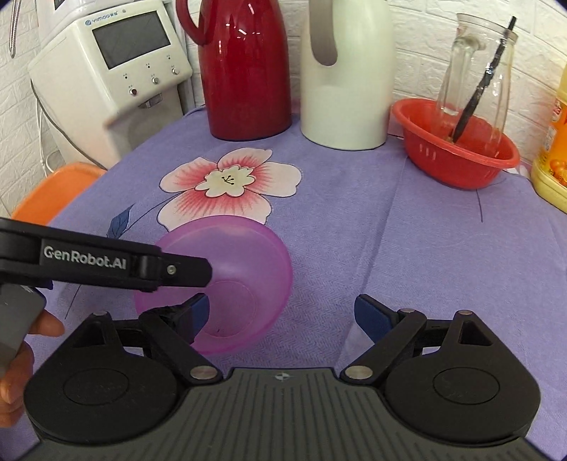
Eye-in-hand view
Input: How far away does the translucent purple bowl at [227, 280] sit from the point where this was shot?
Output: 20 cm
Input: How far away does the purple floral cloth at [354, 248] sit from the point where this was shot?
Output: 21 cm
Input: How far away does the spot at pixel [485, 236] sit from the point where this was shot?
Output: 22 cm
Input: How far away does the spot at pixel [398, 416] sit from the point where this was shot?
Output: 4 cm
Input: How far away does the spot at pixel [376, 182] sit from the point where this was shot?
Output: 28 cm
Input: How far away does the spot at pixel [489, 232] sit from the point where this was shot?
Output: 22 cm
